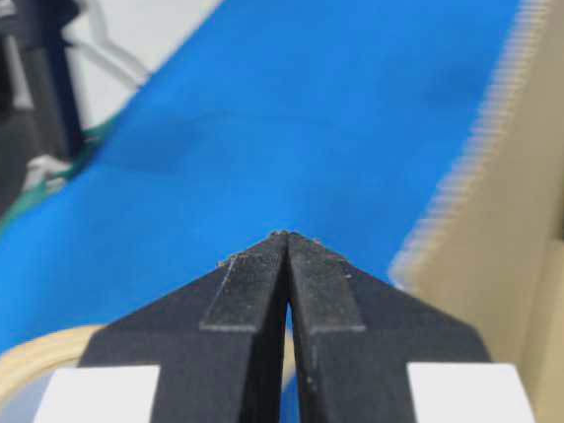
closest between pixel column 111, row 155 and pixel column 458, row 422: Pixel column 458, row 422
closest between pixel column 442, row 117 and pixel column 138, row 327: Pixel column 138, row 327
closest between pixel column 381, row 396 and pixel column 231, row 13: Pixel column 381, row 396
